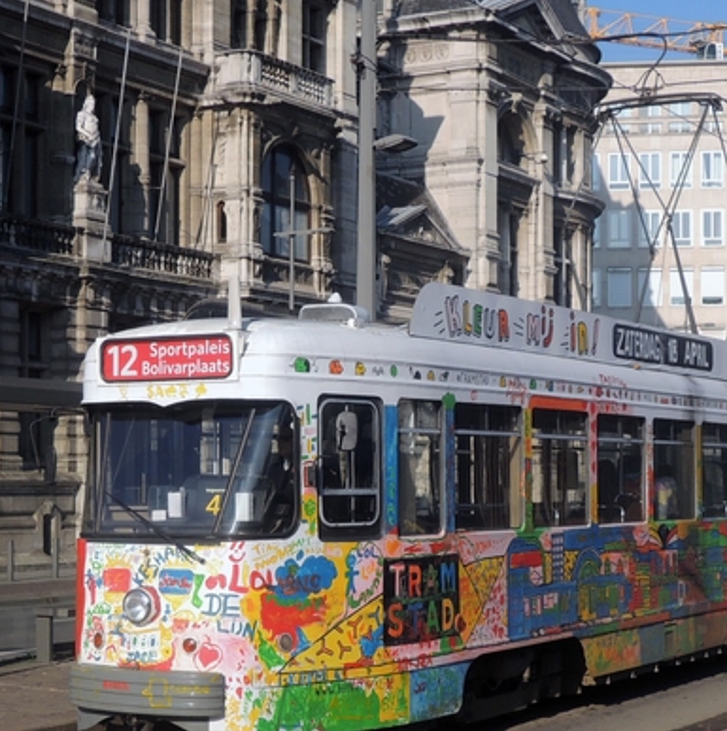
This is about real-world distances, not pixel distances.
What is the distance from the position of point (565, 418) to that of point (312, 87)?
29526mm

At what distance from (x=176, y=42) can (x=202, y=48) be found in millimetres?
689

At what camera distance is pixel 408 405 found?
39.8 feet

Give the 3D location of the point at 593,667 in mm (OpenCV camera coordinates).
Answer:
(1987, 2607, 14728)

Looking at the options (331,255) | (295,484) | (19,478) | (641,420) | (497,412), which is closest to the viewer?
(295,484)

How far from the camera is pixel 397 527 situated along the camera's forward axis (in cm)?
1192

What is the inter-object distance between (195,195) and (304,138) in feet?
11.7

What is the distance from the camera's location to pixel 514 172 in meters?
56.7

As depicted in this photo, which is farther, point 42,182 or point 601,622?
point 42,182

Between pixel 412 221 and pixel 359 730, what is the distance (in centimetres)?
4033

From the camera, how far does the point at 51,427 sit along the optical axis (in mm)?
33991

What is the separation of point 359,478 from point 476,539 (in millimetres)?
1604

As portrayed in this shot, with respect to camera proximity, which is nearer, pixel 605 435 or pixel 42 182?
pixel 605 435

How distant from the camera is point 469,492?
12.9 meters

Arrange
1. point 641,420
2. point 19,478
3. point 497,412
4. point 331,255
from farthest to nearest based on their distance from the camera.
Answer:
point 331,255 → point 19,478 → point 641,420 → point 497,412

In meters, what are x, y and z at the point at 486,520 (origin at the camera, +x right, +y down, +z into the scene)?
(0.94, 1.19, 13.07)

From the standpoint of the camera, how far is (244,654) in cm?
1081

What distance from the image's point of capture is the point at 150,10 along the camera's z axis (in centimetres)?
3923

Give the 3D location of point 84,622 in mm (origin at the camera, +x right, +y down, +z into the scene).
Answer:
(-1900, 1746, 11573)

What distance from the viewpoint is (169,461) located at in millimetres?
11341

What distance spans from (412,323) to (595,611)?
3809mm

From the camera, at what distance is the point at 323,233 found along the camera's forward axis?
1699 inches

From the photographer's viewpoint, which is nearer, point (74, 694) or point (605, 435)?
point (74, 694)
